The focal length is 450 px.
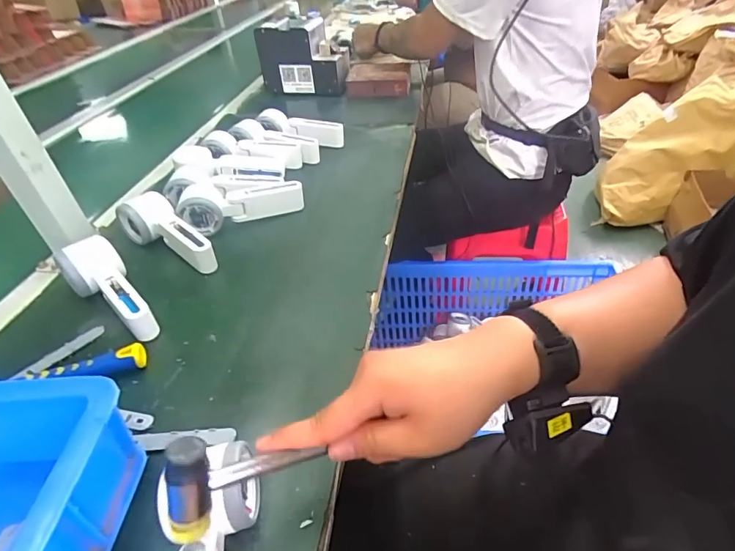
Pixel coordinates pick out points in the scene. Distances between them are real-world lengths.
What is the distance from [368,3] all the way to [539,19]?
1132 mm

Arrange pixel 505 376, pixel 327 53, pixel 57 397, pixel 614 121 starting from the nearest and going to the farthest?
pixel 505 376 < pixel 57 397 < pixel 327 53 < pixel 614 121

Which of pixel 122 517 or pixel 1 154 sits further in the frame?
pixel 1 154

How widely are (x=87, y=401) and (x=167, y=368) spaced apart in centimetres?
13.6

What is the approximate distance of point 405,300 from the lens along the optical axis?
46.21 inches

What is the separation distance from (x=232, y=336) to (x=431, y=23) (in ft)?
2.608

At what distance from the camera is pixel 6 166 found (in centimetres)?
55.1

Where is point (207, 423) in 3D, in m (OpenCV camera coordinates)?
(-0.138, 0.129, 0.405)

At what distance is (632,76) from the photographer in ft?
7.620

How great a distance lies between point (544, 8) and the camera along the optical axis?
0.794 meters

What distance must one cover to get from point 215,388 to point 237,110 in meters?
0.753

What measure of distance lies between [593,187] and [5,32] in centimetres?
210.2

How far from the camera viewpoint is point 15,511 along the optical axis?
0.358 m

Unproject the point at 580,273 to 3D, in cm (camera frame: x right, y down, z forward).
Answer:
(50.7, -0.5, 103.9)

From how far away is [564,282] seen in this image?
1.057 m

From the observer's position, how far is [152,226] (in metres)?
0.603

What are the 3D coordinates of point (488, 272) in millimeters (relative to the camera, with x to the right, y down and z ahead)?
(296, -6, 1080)

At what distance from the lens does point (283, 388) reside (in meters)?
0.430

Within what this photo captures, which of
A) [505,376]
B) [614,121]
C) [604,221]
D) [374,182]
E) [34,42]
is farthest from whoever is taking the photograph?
[614,121]

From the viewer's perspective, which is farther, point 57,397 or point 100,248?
point 100,248

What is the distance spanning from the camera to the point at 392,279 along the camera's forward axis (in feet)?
3.680

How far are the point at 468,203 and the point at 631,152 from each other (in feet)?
3.811

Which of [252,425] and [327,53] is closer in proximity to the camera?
[252,425]
